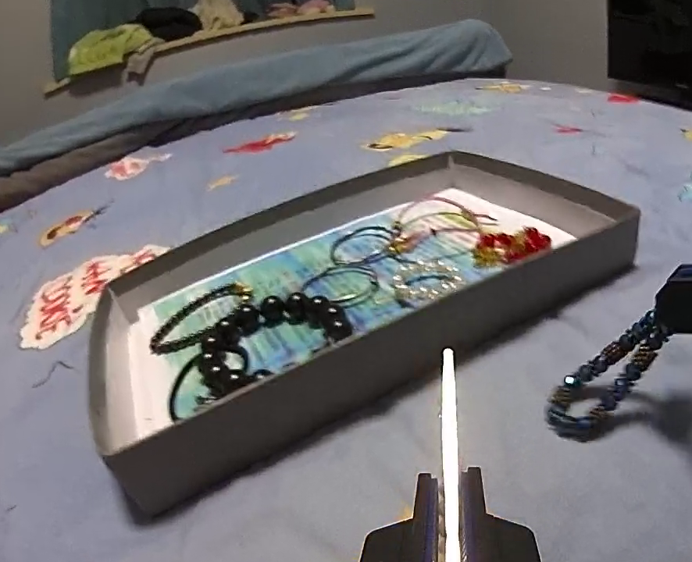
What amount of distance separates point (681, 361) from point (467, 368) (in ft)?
0.313

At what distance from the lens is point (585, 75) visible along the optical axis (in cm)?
179.0

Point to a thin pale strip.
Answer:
(450, 416)

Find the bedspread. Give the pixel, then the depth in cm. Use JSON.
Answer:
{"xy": [607, 556], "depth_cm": 11.3}

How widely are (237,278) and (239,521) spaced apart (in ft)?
0.657

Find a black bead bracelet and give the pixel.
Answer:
(264, 330)

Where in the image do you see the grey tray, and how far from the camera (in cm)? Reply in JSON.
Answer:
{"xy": [372, 393], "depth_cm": 19.2}

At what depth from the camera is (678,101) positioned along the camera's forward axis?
1.291 m

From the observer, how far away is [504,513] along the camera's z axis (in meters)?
0.135

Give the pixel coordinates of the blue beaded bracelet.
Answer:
(607, 370)

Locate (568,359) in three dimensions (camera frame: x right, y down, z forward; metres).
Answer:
(0.095, 0.032, 0.189)

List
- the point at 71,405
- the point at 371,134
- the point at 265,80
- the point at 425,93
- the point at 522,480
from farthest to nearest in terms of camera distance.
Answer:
the point at 265,80 > the point at 425,93 > the point at 371,134 > the point at 71,405 > the point at 522,480

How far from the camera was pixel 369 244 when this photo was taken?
335mm

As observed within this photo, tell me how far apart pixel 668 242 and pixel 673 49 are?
4.976 feet

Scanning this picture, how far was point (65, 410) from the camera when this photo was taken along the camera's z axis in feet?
0.789

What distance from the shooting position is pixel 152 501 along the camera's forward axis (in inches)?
6.41

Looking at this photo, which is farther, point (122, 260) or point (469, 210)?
point (122, 260)

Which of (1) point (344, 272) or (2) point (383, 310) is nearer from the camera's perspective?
(2) point (383, 310)

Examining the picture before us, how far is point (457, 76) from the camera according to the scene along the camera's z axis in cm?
123.9

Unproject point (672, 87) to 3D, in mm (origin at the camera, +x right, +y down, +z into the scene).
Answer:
(1059, -738, 1298)

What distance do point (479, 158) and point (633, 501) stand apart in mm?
295

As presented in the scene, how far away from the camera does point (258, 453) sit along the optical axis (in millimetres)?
176
